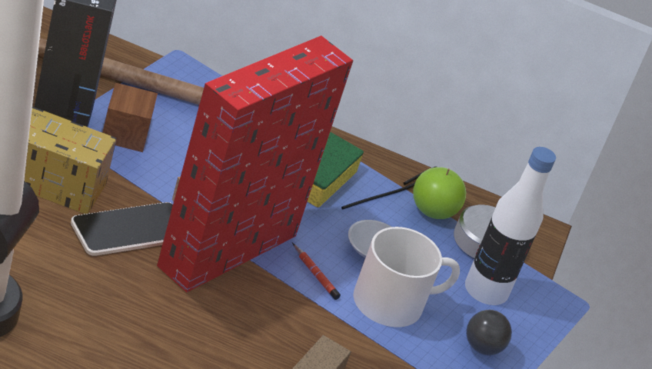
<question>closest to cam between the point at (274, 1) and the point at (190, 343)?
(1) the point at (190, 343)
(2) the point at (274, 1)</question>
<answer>(1) the point at (190, 343)</answer>
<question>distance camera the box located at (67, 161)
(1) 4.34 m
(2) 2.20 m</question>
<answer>(2) 2.20 m</answer>
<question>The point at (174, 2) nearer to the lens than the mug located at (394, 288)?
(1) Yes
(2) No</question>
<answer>(2) No</answer>
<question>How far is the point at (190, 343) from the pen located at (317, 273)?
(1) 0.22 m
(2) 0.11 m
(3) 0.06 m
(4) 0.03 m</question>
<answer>(1) 0.22 m</answer>
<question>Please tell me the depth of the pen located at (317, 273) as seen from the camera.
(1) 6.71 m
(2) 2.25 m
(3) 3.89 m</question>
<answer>(2) 2.25 m</answer>
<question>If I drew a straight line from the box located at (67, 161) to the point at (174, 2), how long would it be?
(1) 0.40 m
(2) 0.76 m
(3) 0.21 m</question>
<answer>(2) 0.76 m</answer>
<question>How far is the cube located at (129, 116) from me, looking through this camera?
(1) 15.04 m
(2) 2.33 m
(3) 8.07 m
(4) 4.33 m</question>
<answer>(2) 2.33 m</answer>
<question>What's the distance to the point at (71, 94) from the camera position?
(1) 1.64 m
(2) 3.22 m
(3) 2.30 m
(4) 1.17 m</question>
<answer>(3) 2.30 m</answer>
